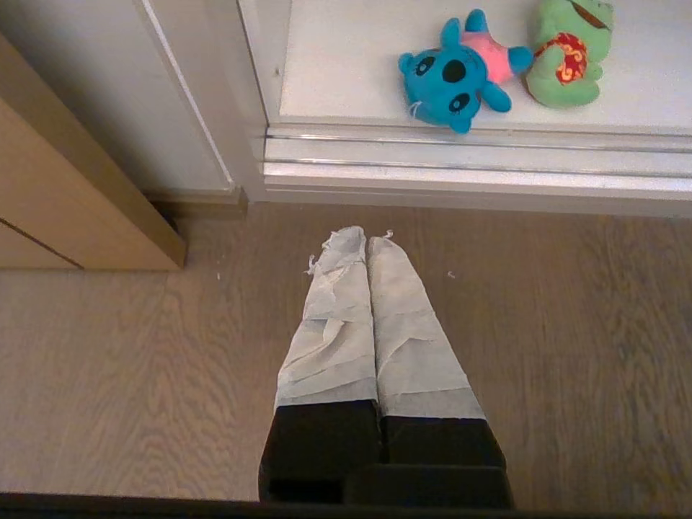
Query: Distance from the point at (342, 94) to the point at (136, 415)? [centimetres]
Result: 58.7
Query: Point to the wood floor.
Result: (612, 346)
